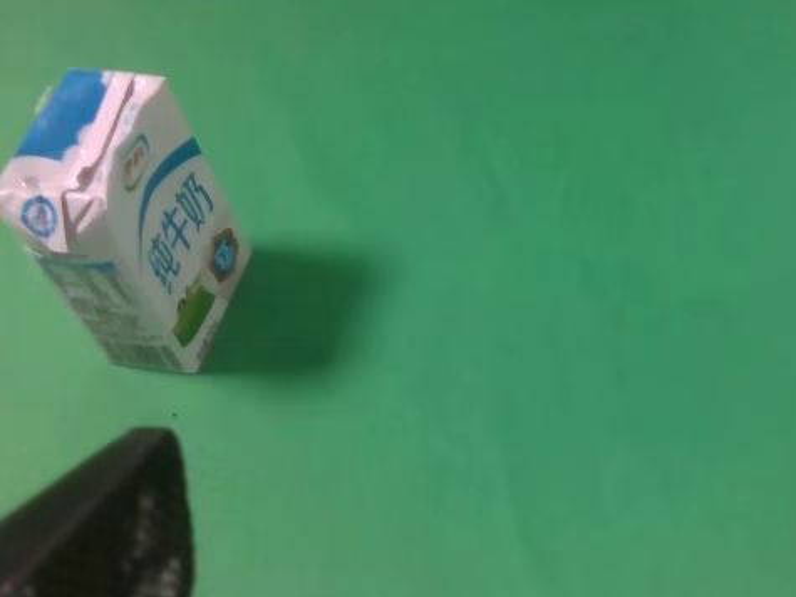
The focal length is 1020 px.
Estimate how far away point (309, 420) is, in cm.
40.5
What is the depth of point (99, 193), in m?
0.35
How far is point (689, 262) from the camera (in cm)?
44.8
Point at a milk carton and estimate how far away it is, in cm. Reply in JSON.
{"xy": [126, 243], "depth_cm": 36.3}
